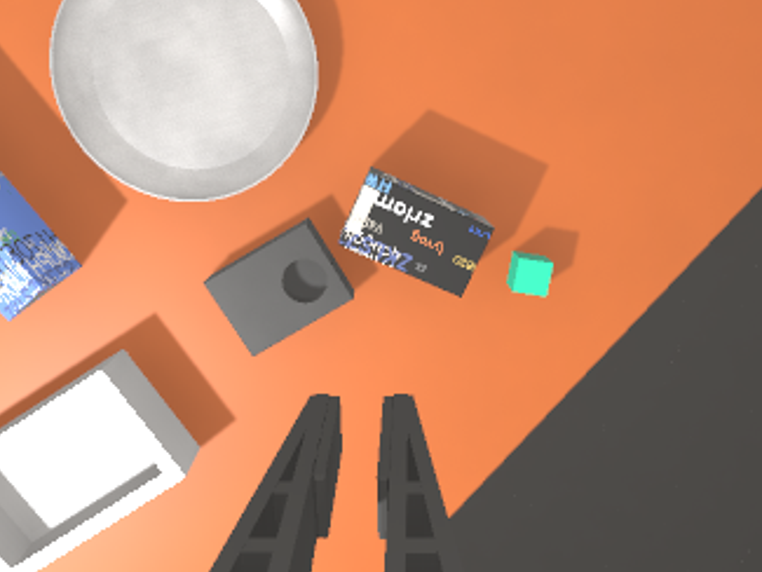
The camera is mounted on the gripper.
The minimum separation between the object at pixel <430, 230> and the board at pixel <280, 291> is 1.1 centimetres.
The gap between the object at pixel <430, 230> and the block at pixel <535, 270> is 2.3 centimetres.
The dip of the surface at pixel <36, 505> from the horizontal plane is 0°.
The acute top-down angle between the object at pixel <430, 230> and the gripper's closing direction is 25°.
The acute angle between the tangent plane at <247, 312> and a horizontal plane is 0°.
